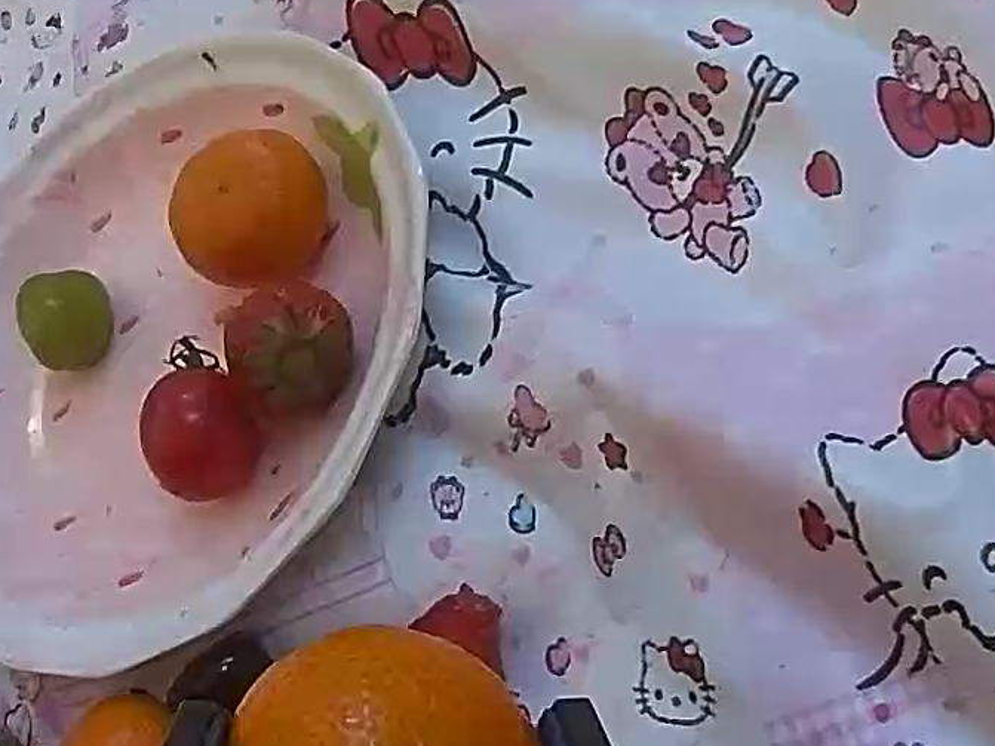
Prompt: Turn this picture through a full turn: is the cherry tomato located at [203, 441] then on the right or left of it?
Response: Left

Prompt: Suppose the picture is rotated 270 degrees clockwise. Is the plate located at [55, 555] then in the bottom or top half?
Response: Bottom

